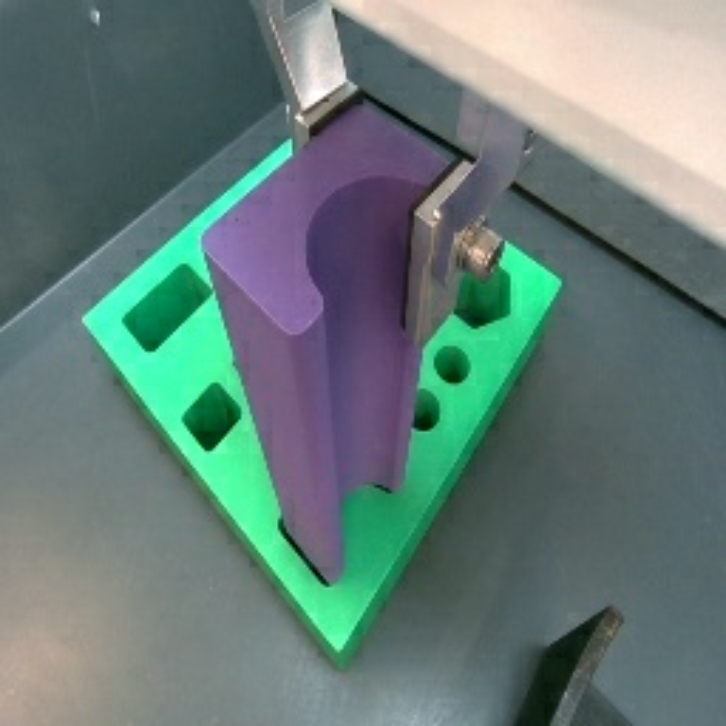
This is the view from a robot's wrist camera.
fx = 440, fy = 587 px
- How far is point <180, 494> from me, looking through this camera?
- About 286mm.
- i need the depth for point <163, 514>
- 279mm or so.
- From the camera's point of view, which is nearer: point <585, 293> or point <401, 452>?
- Should be point <401, 452>.
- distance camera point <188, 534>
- About 274mm from the camera.
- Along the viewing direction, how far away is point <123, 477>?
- It's roughly 290mm from the lens.
